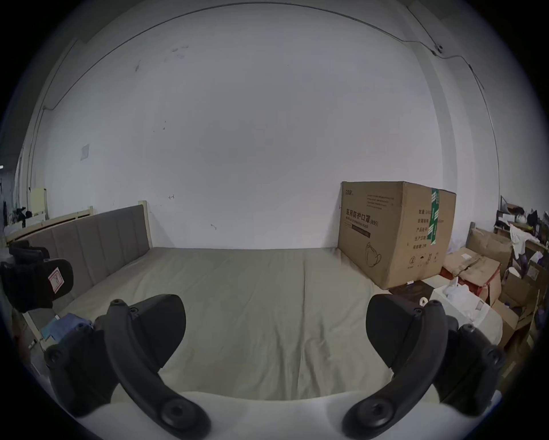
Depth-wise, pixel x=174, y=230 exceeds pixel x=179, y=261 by 213 mm.
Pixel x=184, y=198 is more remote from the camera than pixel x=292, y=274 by 260 mm.
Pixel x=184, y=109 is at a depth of 917 mm.
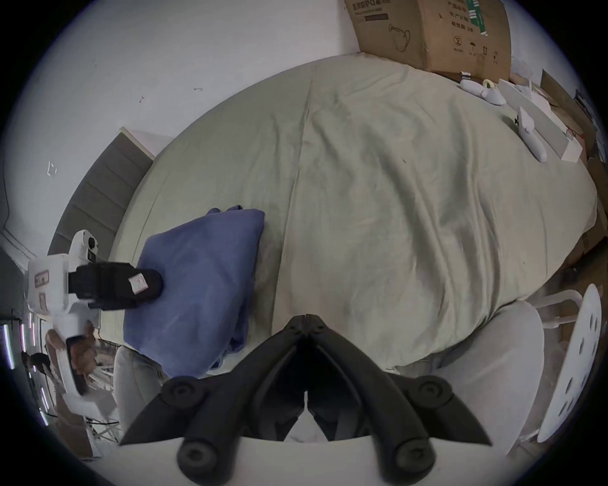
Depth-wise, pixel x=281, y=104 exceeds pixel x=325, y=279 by 213 mm.
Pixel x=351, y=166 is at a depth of 198 mm.
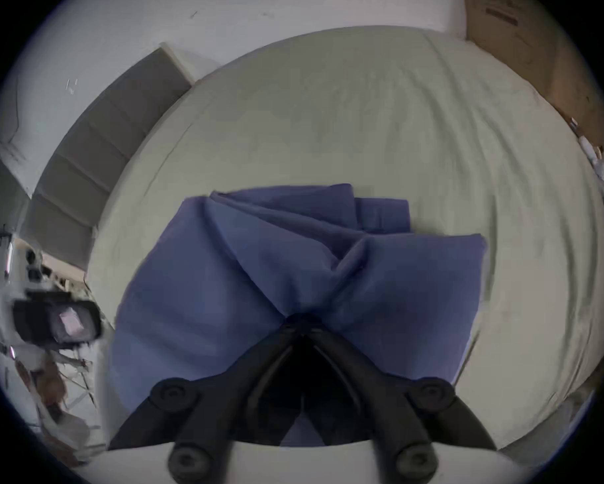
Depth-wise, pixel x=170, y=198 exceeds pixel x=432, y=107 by 56 mm.
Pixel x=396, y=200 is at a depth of 104 mm.
